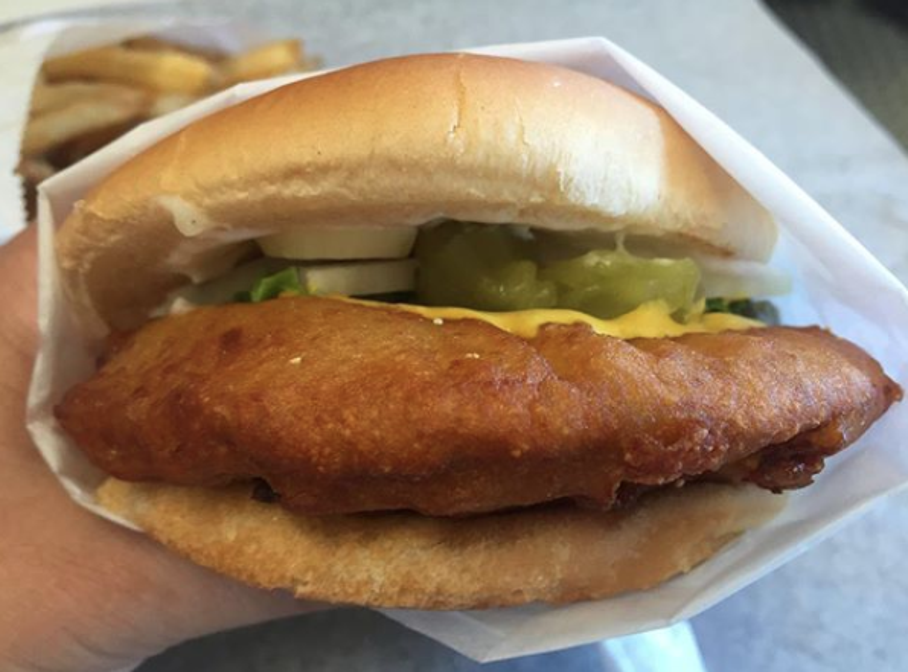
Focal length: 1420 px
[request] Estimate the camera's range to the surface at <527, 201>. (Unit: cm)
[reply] 22.1
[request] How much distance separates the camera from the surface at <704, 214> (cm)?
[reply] 23.7
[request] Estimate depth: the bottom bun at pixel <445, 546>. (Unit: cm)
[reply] 23.1
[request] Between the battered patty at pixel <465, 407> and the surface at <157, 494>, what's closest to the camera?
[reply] battered patty at pixel <465, 407>
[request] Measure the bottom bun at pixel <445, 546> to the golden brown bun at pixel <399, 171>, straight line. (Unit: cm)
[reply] 6.2
